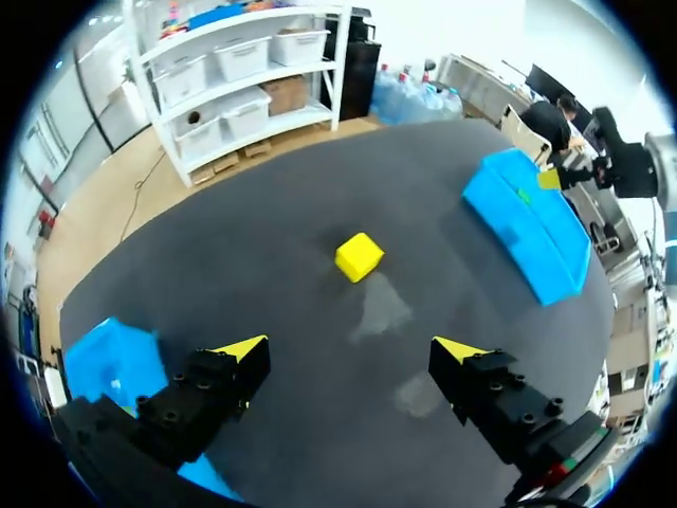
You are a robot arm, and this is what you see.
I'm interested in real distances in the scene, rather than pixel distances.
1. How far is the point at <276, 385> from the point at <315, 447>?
around 72 millimeters
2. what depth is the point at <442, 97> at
around 1190 millimeters
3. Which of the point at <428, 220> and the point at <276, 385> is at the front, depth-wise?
the point at <276, 385>
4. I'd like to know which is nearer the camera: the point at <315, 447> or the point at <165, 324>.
the point at <315, 447>
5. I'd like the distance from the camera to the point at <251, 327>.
around 194 millimeters
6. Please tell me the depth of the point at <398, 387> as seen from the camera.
around 184 millimeters
